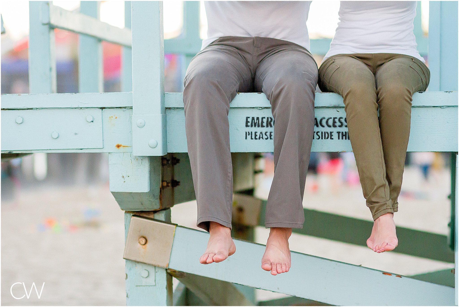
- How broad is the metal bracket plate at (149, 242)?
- 0.14 metres.
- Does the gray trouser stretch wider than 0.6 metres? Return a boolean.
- False
